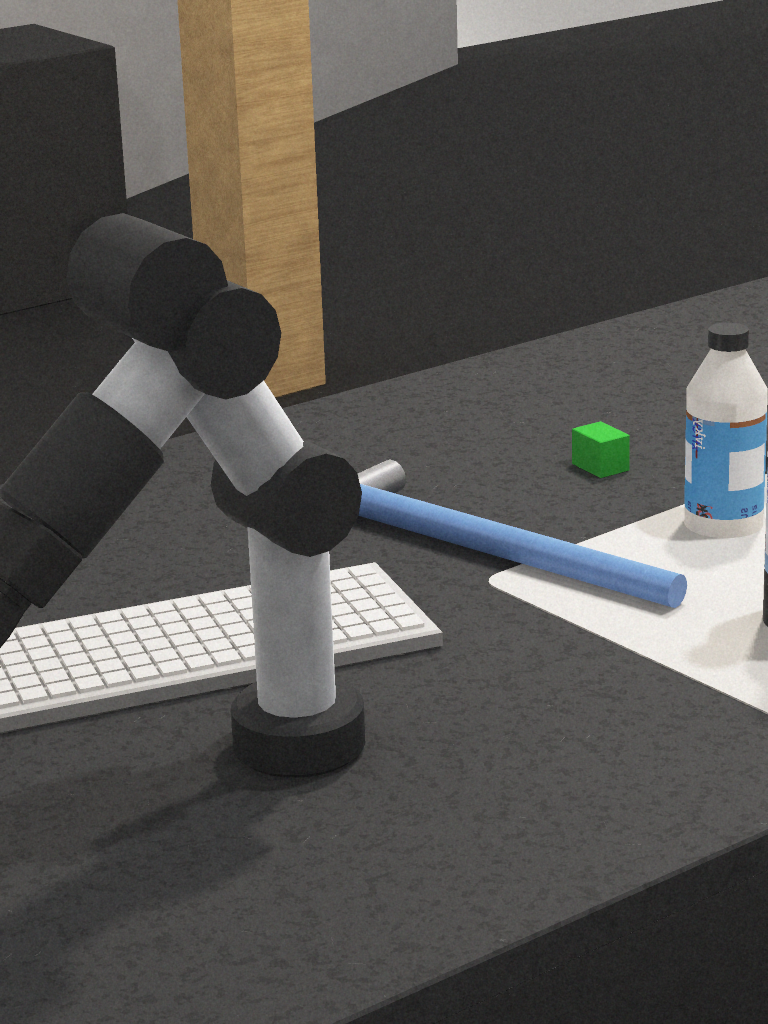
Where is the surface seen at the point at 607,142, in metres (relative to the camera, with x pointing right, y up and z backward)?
(0.569, 0.941, -5.920)

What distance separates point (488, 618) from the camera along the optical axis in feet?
5.419

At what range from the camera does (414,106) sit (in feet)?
20.912

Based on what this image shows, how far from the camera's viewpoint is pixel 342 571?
1694 mm

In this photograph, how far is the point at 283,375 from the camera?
4.203 meters

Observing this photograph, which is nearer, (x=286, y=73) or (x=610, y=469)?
(x=610, y=469)

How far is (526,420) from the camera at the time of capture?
202.2 cm

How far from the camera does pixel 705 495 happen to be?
1.759 meters

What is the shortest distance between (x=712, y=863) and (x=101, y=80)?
3.608m

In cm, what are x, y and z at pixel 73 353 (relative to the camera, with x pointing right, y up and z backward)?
(-59.9, 30.6, -448.8)

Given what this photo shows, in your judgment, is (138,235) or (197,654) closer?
(138,235)

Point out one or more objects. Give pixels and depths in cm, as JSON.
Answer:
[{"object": "block", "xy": [600, 449], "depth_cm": 188.1}, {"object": "bottle", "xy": [725, 439], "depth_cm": 173.6}]

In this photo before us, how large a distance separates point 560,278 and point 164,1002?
12.209 feet

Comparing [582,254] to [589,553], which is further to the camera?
[582,254]

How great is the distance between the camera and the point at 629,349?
2190 millimetres

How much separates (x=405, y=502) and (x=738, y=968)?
0.930 m

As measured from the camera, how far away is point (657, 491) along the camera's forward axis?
73.28 inches

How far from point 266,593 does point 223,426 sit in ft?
0.402
